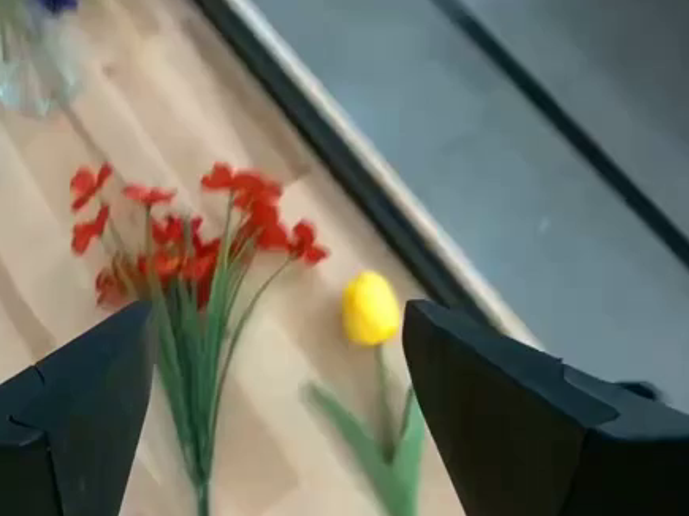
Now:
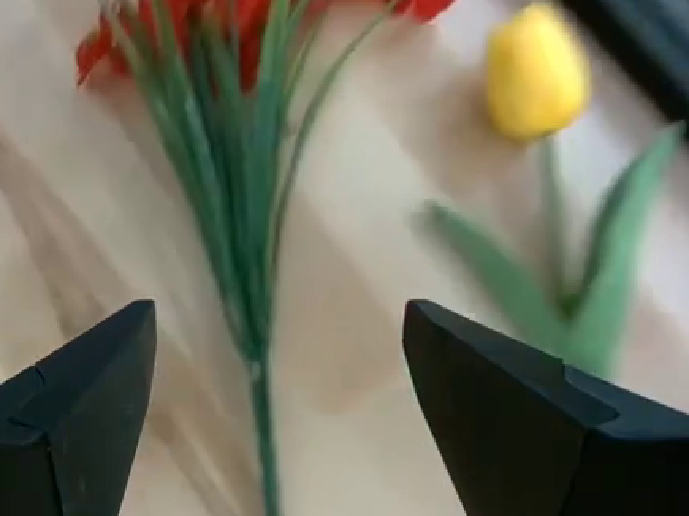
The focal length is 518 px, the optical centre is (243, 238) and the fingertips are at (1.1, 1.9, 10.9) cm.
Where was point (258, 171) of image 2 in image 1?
[207, 355]
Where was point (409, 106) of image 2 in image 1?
[300, 320]
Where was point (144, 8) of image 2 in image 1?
[141, 263]
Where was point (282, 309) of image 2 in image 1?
[218, 455]
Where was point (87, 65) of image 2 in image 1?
[103, 290]
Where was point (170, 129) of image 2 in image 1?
[152, 330]
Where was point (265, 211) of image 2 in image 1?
[210, 383]
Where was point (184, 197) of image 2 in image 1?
[160, 377]
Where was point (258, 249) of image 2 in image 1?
[205, 409]
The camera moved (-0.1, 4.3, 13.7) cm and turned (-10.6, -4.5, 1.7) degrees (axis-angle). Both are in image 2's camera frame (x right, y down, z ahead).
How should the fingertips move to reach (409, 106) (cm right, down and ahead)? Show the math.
Match in image 1: (300, 320)
Lens distortion: small
With the camera's turn undone = (300, 320) rotated by (10.6, 4.5, -1.7) degrees = (342, 222)
Parallax in y = 222 − 106 = 116 px
Pixels from centre = 222 − 238 = -16 px
Depth = (focal length × move down − pixels from centre × move ahead) ÷ parallax = (518 × 4.3 − (-16) × 13.7) ÷ 116 = (2227.4 − (-219.2)) ÷ 116 = 2446.6 ÷ 116 = 21.1 cm
Right of the camera = (x − centre x) × depth ÷ focal length = (409 − 243) × 21.1 ÷ 518 = 6.8 cm
Down from the camera = (y − centre y) × depth ÷ focal length = (106 − 238) × 21.1 ÷ 518 = -5.4 cm
From the fingertips = (right, down, depth) − fingertips = (6.8, -5.4, 21.1) − (1.1, 1.9, 10.9) = (5.7, -7.3, 10.2) cm
Between the fingers? no
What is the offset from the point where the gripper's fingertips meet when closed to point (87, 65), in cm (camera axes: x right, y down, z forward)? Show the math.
Match in image 1: (103, 290)
Lens distortion: small
With the camera's turn undone = (103, 290) rotated by (10.6, 4.5, -1.7) degrees = (146, 197)
Parallax in y = 197 − 65 = 132 px
Pixels from centre = 197 − 238 = -41 px
Depth = (focal length × move down − pixels from centre × move ahead) ÷ parallax = (518 × 4.3 − (-41) × 13.7) ÷ 132 = (2227.4 − (-561.7)) ÷ 132 = 2789.1 ÷ 132 = 21.1 cm
Right of the camera = (x − centre x) × depth ÷ focal length = (87 − 243) × 21.1 ÷ 518 = -6.4 cm
Down from the camera = (y − centre y) × depth ÷ focal length = (65 − 238) × 21.1 ÷ 518 = -7.0 cm
From the fingertips = (right, down, depth) − fingertips = (-6.4, -7.0, 21.1) − (1.1, 1.9, 10.9) = (-7.5, -8.9, 10.2) cm
Between the fingers? no
